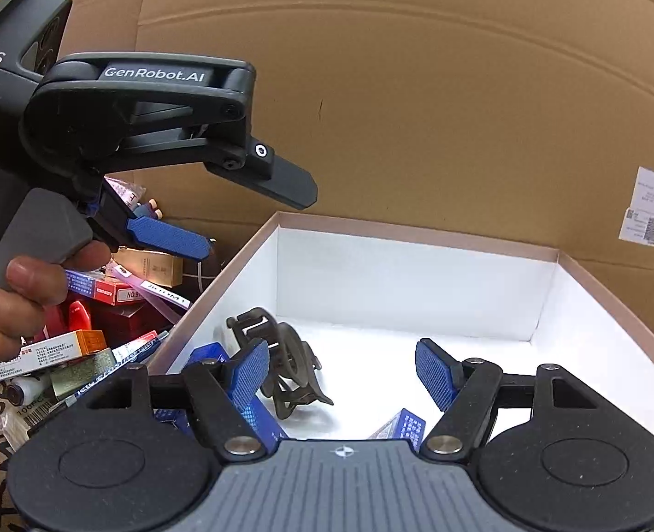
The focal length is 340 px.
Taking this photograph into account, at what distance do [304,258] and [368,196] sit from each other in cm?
8.7

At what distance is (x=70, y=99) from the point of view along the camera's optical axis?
0.244ft

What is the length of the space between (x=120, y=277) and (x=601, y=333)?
0.43 metres

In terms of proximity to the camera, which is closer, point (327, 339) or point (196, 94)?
point (196, 94)

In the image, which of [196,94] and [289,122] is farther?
[289,122]

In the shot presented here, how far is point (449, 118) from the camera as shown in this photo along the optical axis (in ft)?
0.91

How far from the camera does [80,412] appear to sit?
2.20 inches

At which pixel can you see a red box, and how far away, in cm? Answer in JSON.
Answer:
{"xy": [104, 291], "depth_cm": 26.3}

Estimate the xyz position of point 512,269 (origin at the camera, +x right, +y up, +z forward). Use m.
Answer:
(0.191, -0.004, 0.320)

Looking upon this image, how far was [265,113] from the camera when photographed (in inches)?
11.60

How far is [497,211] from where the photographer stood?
1.005ft

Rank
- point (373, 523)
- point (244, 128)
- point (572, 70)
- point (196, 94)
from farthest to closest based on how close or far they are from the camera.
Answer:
point (572, 70)
point (244, 128)
point (196, 94)
point (373, 523)

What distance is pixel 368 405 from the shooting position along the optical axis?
27.4cm

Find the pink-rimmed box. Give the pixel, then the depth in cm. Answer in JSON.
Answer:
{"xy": [426, 236], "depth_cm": 32.1}

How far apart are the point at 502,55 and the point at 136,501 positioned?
36.2cm

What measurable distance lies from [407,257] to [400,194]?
63 millimetres

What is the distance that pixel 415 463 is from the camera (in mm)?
52

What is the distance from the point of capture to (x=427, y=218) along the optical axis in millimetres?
318

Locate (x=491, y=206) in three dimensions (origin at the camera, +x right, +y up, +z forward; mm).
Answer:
(159, 58, 305)
